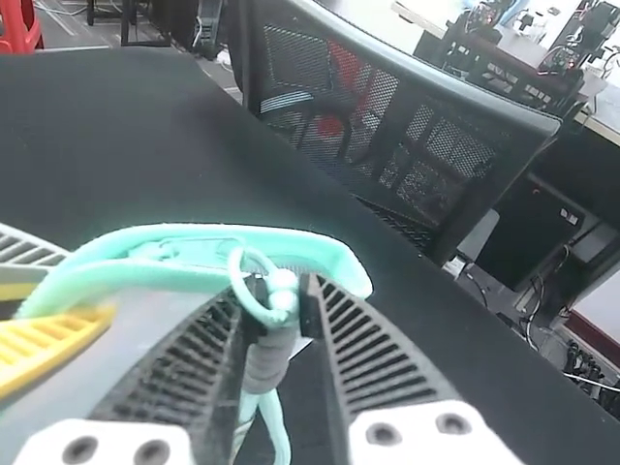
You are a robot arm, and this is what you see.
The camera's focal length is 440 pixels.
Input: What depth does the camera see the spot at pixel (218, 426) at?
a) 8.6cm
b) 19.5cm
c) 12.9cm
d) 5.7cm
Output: a)
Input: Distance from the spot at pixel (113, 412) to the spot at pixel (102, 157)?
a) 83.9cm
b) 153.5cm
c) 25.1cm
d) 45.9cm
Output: d)
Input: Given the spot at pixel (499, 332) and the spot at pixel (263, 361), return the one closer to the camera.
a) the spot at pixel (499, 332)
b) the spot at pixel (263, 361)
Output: b)
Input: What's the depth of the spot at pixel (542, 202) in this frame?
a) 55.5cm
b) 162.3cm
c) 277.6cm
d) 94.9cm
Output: b)
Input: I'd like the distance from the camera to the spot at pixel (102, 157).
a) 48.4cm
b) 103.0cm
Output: a)
